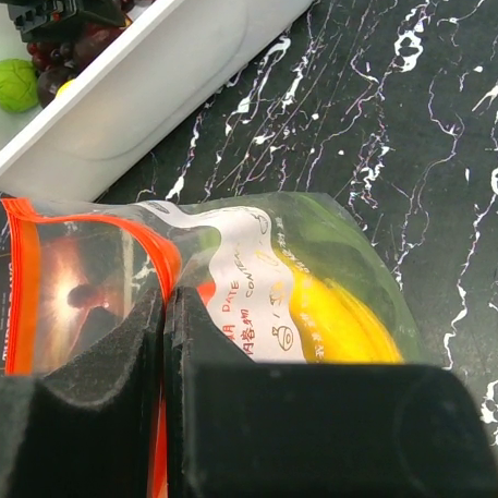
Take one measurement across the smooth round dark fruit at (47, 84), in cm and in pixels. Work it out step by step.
Physical size ≈ 4.7 cm
Edge pixels: (38, 96), (63, 66)
Apparent size = √((63 - 38)² + (96 - 66)²) = 39 px
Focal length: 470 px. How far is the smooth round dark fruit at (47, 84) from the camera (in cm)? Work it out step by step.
Depth = focal length · physical size / apparent size = 470 · 4.7 / 39 = 56.6 cm
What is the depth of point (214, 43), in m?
0.443
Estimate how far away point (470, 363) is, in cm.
32.4
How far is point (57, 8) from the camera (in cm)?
46.6
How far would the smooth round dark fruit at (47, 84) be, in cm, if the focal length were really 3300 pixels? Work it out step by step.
Depth = focal length · physical size / apparent size = 3300 · 4.7 / 39 = 397.7 cm
